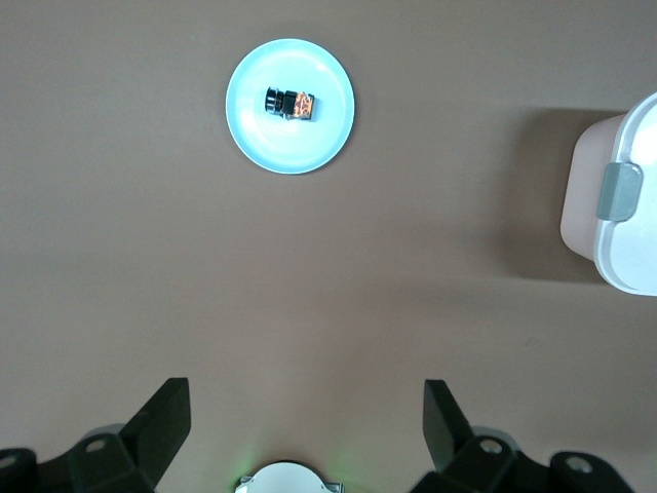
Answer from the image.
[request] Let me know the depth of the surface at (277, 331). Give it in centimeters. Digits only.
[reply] 65.8
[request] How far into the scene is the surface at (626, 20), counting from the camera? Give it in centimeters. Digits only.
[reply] 54.3
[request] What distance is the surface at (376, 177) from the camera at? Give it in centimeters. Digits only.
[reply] 60.1
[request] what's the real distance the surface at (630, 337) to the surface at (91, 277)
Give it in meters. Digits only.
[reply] 0.884
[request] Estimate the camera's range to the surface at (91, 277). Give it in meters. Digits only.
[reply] 0.649
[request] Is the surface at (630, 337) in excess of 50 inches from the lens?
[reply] no
